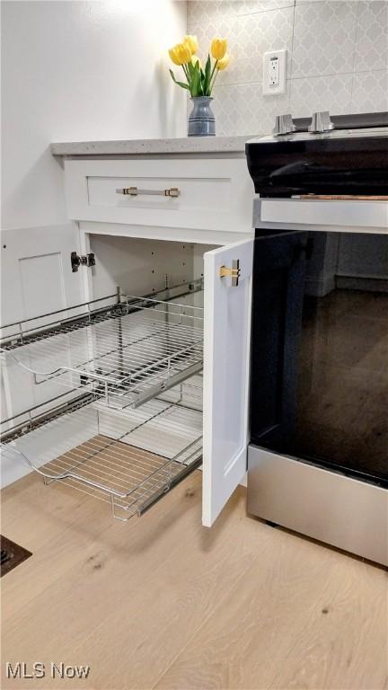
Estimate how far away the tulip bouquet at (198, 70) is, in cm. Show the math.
Edge pixels: (194, 36), (194, 97)
True span ≈ 20.8 cm
Apparent span = 97 - 36 = 61 px
Focal length ≈ 490 px
Distance = focal length · true span / apparent span = 490 · 20.8 / 61 = 167.1 cm
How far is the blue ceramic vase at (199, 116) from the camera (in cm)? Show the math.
Edge pixels: (201, 96), (201, 136)
True span ≈ 13.4 cm
Apparent span = 136 - 96 = 40 px
Distance = focal length · true span / apparent span = 490 · 13.4 / 40 = 164.2 cm
